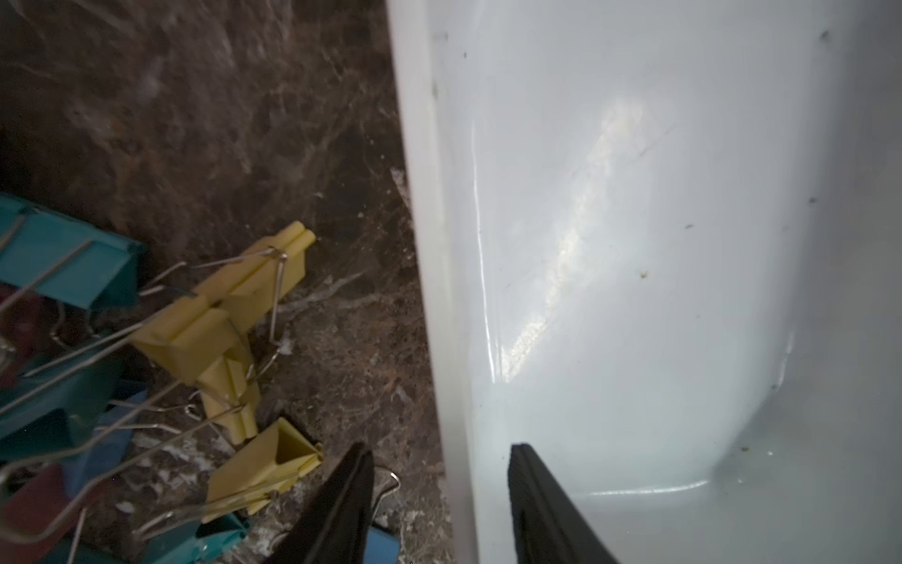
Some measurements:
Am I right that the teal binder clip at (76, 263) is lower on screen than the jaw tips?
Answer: No.
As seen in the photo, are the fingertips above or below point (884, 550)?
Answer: The fingertips appear above point (884, 550) in the photo.
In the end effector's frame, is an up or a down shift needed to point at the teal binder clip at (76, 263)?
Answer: Shift up.
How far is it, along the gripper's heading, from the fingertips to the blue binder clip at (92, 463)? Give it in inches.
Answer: Something like 1.1 in.
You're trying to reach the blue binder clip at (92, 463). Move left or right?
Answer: Going by the photo, left.
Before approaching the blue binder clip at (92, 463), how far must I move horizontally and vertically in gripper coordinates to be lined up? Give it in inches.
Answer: It's 6.1 in to the left and 1.7 in down.
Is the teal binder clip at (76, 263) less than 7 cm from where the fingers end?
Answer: no
